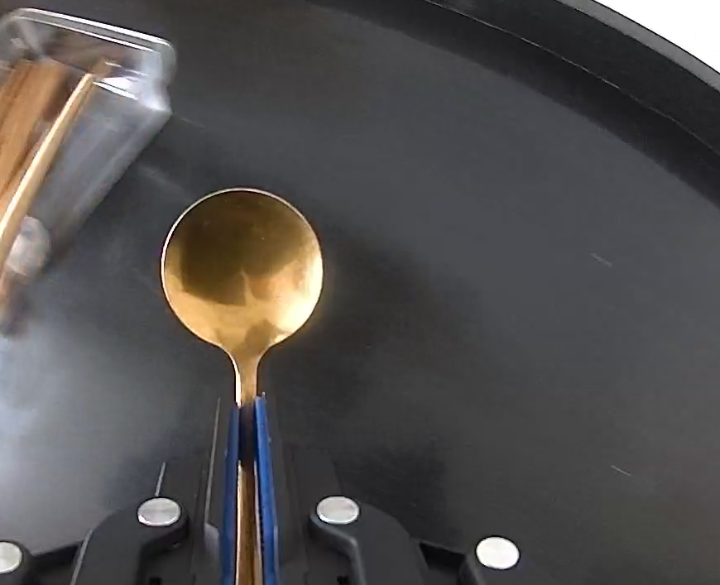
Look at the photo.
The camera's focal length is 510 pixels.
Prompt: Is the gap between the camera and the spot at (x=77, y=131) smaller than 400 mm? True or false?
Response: True

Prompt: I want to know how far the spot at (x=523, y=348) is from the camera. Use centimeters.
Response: 22.6 cm

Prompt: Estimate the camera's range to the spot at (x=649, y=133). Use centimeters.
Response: 26.5 cm

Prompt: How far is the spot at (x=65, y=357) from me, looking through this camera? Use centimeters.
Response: 23.3 cm

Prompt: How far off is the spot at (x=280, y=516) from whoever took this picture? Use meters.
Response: 0.081 m

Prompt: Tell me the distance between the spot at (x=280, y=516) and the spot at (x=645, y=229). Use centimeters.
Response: 24.7 cm

